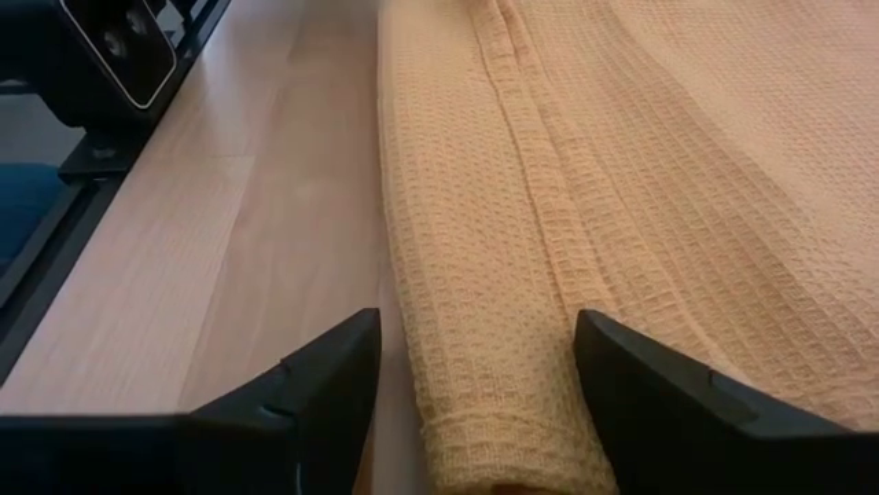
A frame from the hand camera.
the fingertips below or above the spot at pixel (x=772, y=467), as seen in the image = above
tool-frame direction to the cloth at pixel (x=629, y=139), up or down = up
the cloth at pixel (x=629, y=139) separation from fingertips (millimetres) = 96
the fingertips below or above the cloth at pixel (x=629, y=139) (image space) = below
